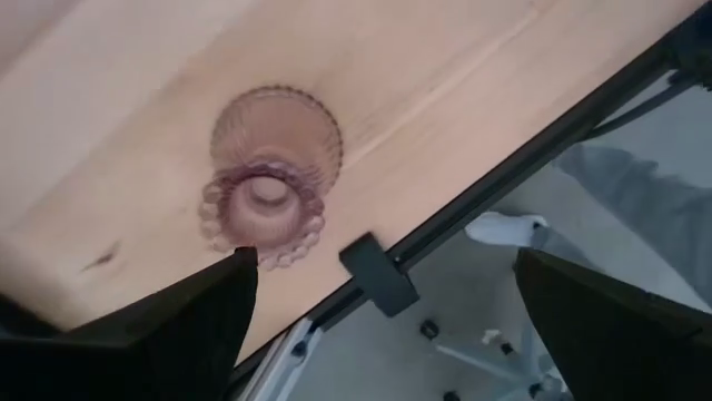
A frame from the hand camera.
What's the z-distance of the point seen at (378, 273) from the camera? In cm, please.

Its depth is about 23 centimeters.

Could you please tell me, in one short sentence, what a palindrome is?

A palindrome is a word or phrase that reads the same forwards and backwards.

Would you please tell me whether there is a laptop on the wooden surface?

No, there is no laptop on the wooden surface.

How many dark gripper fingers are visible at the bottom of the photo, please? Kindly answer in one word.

Two

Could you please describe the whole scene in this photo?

A light wooden tabletop with a dark edge fills much of the view, and a translucent pinkish-purple item with a scalloped rim rests on it. Two dark gripper fingers reach in from the bottom corners. Beyond the table edge, a pale floor, the wheeled base of a chair and part of a person's leg and white shoe can be seen.

